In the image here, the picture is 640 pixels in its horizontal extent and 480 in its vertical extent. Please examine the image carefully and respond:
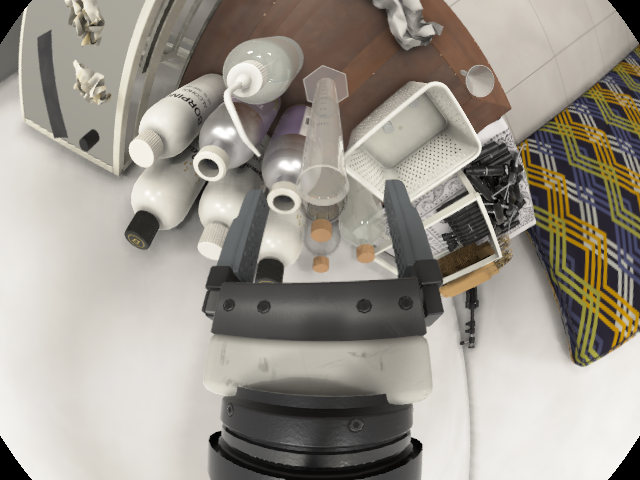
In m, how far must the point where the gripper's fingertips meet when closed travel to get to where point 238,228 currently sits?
0.052

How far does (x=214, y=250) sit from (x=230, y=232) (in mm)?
149

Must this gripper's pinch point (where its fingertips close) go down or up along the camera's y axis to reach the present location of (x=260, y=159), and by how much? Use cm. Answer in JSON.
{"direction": "up", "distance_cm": 9.1}

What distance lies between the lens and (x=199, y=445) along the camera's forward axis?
165mm

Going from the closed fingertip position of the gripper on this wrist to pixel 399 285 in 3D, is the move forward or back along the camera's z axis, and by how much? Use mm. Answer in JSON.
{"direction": "back", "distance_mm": 60}

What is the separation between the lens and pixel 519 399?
0.435 metres

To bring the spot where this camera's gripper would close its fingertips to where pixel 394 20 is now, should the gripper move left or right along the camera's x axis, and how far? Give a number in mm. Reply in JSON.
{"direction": "right", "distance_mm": 89}

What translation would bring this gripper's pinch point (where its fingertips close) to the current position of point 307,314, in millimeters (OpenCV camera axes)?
(-6, 49, -62)

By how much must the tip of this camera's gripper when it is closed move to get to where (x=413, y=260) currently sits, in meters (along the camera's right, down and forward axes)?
(0.035, 0.035, -0.043)

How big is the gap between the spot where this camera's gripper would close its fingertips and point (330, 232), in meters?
0.144

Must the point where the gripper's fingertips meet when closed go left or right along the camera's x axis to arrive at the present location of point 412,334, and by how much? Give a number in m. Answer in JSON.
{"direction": "right", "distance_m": 0.024}

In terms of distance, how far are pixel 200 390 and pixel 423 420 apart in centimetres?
54.0

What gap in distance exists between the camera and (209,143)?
0.188 meters

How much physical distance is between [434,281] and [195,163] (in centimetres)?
20.1

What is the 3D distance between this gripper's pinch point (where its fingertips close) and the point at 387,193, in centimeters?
3.6

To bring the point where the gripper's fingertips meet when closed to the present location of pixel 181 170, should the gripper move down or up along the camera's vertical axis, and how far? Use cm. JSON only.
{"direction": "up", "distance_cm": 6.0}

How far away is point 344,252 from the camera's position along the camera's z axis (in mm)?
527

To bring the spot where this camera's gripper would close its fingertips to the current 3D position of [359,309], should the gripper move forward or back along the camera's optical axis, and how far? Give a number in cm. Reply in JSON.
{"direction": "back", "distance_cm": 6.3}

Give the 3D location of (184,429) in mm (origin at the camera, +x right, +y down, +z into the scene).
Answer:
(-162, 227, 167)

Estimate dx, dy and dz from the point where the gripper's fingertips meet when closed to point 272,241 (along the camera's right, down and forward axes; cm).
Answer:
(-6.3, 2.8, 15.6)
